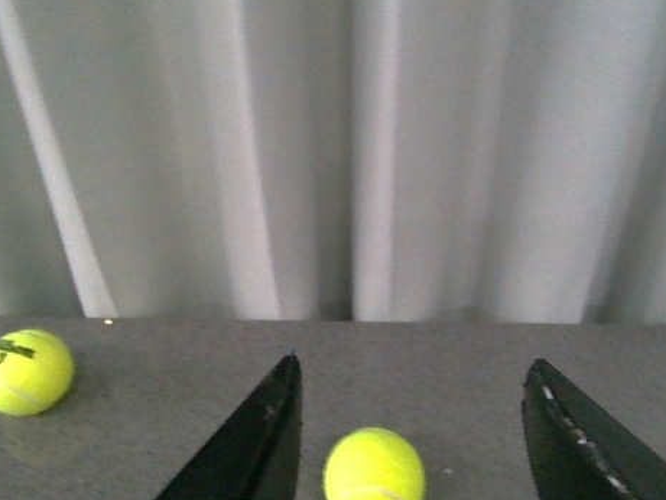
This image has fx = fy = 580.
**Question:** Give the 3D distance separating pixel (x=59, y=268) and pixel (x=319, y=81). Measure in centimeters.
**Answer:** 34.3 centimetres

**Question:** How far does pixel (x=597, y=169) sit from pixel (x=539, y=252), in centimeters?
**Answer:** 9.9 centimetres

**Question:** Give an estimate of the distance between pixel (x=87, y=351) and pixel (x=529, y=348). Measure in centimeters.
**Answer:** 42.7 centimetres

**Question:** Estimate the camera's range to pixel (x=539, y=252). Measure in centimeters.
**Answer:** 54.6 centimetres

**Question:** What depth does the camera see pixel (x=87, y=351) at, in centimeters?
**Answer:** 56.1 centimetres

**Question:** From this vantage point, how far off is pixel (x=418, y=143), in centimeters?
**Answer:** 48.2 centimetres

